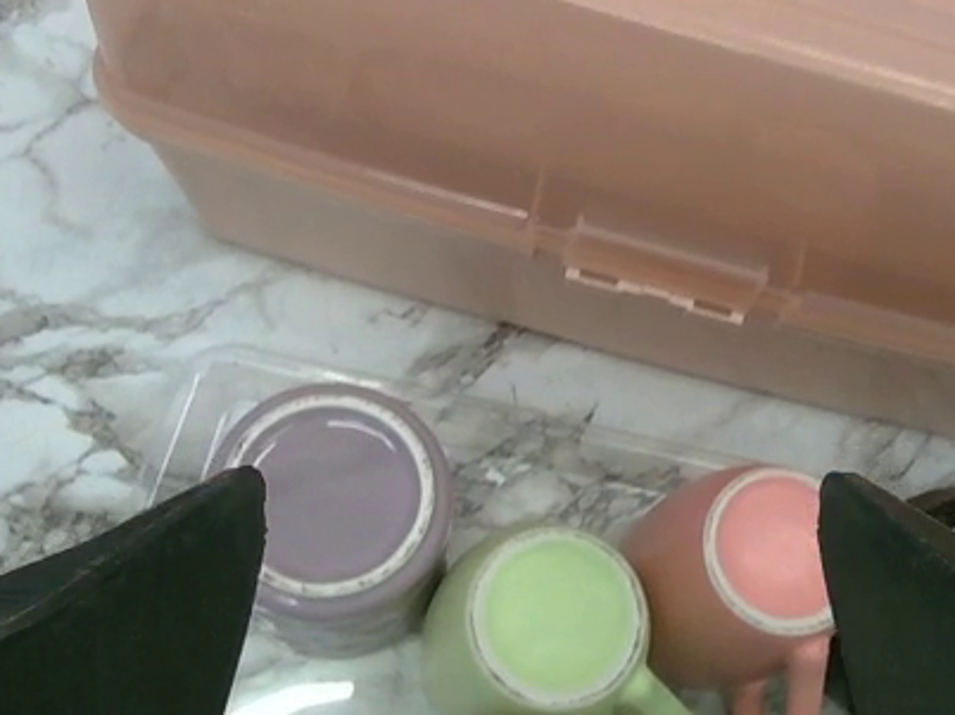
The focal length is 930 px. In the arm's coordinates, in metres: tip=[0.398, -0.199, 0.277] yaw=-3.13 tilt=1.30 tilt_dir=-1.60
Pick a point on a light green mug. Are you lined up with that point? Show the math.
Light green mug: pixel (535, 635)
Going straight down, the gripper lands at: (479, 638)
Error right in the image ~ 0.018 m
Error up in the image ~ 0.001 m
Image right, in the arm's axes = (cos(yaw), sin(yaw)) = (cos(-3.13), sin(-3.13)) = (-1.000, -0.012)
Image up, in the arm's axes = (-sin(yaw), cos(yaw)) = (0.012, -1.000)
Move = error right * image right + error up * image up = 0.018 * (-1.000, -0.012) + 0.001 * (0.012, -1.000) = (-0.018, -0.001) m
Target = tip + move = (0.398, -0.199) + (-0.018, -0.001) = (0.380, -0.200) m
Distance to move = sqrt((-0.018)**2 + (-0.001)**2) = 0.018 m
Lined up (within 0.02 m)? 0.018 < 0.02, so yes
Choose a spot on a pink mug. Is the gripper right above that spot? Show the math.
Pink mug: pixel (725, 559)
Going straight down, the gripper lands at: (479, 638)
Error right in the image ~ 0.080 m
Error up in the image ~ 0.027 m
Image right, in the arm's axes = (cos(yaw), sin(yaw)) = (cos(-3.13), sin(-3.13)) = (-1.000, -0.012)
Image up, in the arm's axes = (-sin(yaw), cos(yaw)) = (0.012, -1.000)
Move = error right * image right + error up * image up = 0.080 * (-1.000, -0.012) + 0.027 * (0.012, -1.000) = (-0.080, -0.028) m
Target = tip + move = (0.398, -0.199) + (-0.080, -0.028) = (0.318, -0.227) m
Distance to move = sqrt((-0.080)**2 + (-0.028)**2) = 0.085 m
Lined up (within 0.02 m)? 0.085 >= 0.02, so no
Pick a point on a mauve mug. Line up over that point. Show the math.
Mauve mug: pixel (350, 464)
Going straight down, the gripper lands at: (479, 638)
Error right in the image ~ -0.045 m
Error up in the image ~ 0.059 m
Image right, in the arm's axes = (cos(yaw), sin(yaw)) = (cos(-3.13), sin(-3.13)) = (-1.000, -0.012)
Image up, in the arm's axes = (-sin(yaw), cos(yaw)) = (0.012, -1.000)
Move = error right * image right + error up * image up = -0.045 * (-1.000, -0.012) + 0.059 * (0.012, -1.000) = (0.046, -0.058) m
Target = tip + move = (0.398, -0.199) + (0.046, -0.058) = (0.444, -0.257) m
Distance to move = sqrt(0.046**2 + (-0.058)**2) = 0.074 m
Lined up to begin with (within 0.02 m)? 0.074 >= 0.02, so no
